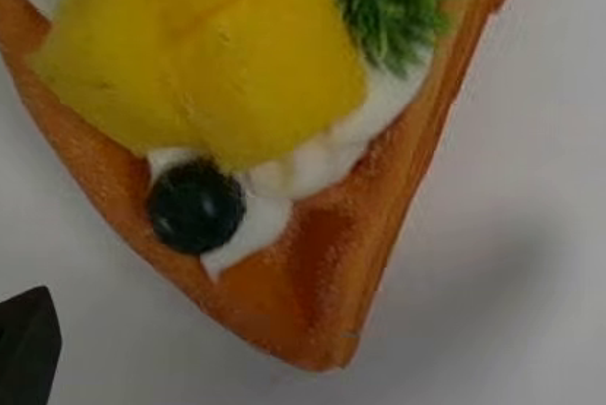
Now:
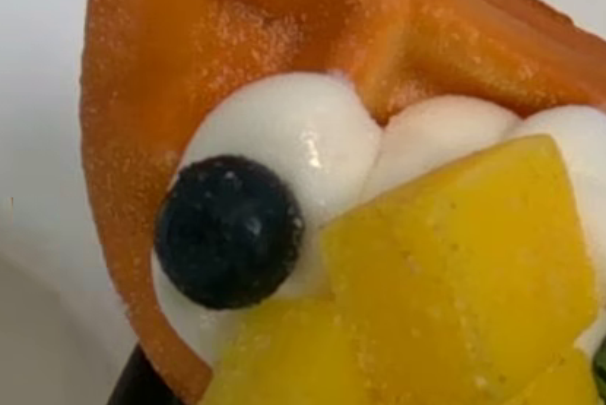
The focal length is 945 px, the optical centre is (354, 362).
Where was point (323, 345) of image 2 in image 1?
moved
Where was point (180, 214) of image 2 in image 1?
on the gripper
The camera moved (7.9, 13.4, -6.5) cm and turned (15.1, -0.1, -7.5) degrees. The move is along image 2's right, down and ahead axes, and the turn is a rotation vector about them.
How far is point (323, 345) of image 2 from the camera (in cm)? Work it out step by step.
Match in image 1: it moved, so can't triangulate
Estimated depth ≈ 8.7 cm
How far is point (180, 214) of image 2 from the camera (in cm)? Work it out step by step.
Match in image 1: it moves with the camera, so can't triangulate
Estimated depth ≈ 8.4 cm
